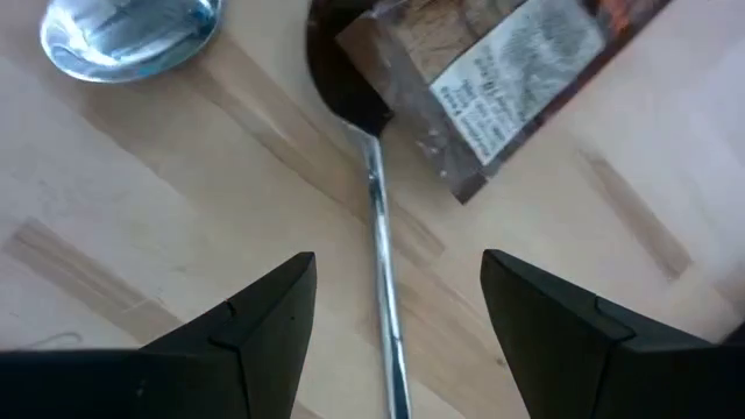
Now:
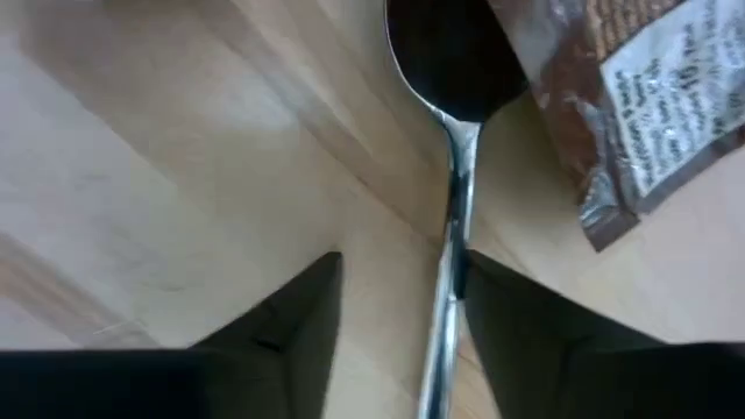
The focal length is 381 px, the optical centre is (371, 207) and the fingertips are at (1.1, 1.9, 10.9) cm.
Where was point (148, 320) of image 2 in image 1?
[164, 297]
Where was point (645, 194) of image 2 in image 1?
[486, 163]
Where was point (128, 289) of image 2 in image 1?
[150, 274]
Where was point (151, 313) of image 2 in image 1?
[167, 291]
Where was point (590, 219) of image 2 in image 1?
[456, 184]
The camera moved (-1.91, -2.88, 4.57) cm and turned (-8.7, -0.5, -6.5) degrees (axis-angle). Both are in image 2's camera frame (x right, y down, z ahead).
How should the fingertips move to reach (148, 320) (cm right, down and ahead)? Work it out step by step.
Match in image 1: (164, 297)
Lens distortion: small
Corrected for the turn = (164, 297) rotated by (8.7, 0.5, 6.5) degrees = (167, 214)
Parallax in y = 214 − 320 = -106 px
Pixels from centre = 214 − 207 = 7 px
Depth = (focal length × move down − pixels from centre × move ahead) / parallax = (381 × (-2.88) − 7 × 4.57) / (-106) = (-1097.28 − 31.99) / (-106) = -1129.27 / (-106) = 10.7 cm
Right of the camera = (x − centre x) × depth / focal length = (148 − 371) × 10.7 / 381 = -6.3 cm
Down from the camera = (y − centre y) × depth / focal length = (320 − 207) × 10.7 / 381 = 3.2 cm
Offset = (right, down, depth) − fingertips = (-6.3, 3.2, 10.7) − (1.1, 1.9, 10.9) = (-7.4, 1.3, -0.2) cm
If I closed now, would that point be between the fingertips? no
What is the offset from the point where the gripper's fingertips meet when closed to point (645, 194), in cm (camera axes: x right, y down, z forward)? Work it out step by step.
Match in image 1: (486, 163)
Lens distortion: small
Corrected for the turn = (486, 163) rotated by (8.7, 0.5, 6.5) degrees = (501, 117)
Parallax in x = 501 − 645 = -144 px
Pixels from centre = 501 − 371 = 130 px
Depth = (focal length × move right − pixels from centre × move ahead) / parallax = (381 × (-1.91) − 130 × 4.57) / (-144) = (-727.71 − 594.1) / (-144) = -1321.81 / (-144) = 9.2 cm
Right of the camera = (x − centre x) × depth / focal length = (645 − 371) × 9.2 / 381 = 6.6 cm
Down from the camera = (y − centre y) × depth / focal length = (194 − 207) × 9.2 / 381 = -0.3 cm
Offset = (right, down, depth) − fingertips = (6.6, -0.3, 9.2) − (1.1, 1.9, 10.9) = (5.5, -2.2, -1.7) cm
If I closed now, would that point be between the fingertips? no
